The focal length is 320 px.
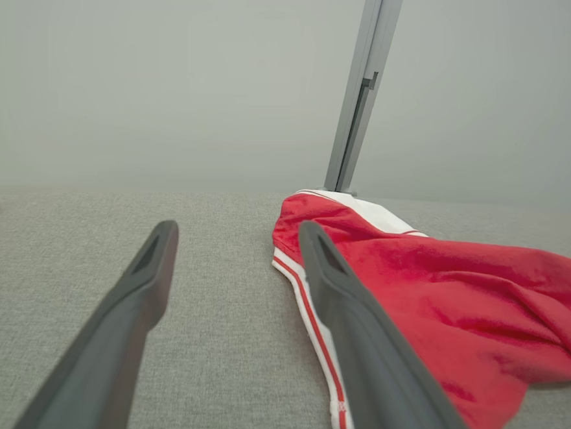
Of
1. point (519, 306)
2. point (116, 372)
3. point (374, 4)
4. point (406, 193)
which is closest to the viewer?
point (116, 372)

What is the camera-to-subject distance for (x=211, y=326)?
0.757 feet

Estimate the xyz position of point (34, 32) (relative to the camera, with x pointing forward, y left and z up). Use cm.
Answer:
(52.7, 47.3, 34.5)

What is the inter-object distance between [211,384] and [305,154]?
0.594 meters

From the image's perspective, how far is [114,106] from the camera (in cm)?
61.8

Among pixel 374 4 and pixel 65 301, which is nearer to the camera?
pixel 65 301

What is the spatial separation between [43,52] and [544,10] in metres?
0.978

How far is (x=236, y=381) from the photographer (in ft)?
0.657

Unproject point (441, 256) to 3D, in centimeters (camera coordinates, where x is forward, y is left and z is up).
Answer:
(28.2, -13.0, -3.5)

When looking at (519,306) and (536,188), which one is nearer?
(519,306)

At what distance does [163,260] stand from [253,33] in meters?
0.620

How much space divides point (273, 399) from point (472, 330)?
0.484ft

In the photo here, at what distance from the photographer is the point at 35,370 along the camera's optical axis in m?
0.181

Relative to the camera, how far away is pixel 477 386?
18.2 cm

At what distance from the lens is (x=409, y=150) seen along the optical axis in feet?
2.513

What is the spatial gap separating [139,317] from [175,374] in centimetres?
15.6

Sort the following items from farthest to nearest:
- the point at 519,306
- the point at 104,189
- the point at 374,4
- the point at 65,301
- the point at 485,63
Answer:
1. the point at 485,63
2. the point at 374,4
3. the point at 104,189
4. the point at 519,306
5. the point at 65,301

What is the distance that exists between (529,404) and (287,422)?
165mm

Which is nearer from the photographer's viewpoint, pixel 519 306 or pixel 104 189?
pixel 519 306

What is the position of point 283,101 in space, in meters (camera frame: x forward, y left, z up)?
(0.662, 0.005, 0.236)

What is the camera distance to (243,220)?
363 mm

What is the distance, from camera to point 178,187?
2.393 feet

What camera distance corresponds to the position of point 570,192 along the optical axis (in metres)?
0.874
